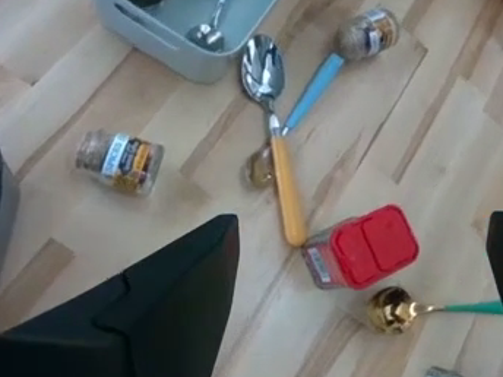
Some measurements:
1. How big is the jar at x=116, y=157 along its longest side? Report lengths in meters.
I'd guess 0.059 m.
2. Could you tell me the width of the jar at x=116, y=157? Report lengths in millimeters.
Around 39 mm, I'd say.
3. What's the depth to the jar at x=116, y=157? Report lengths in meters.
I'd say 0.346 m.
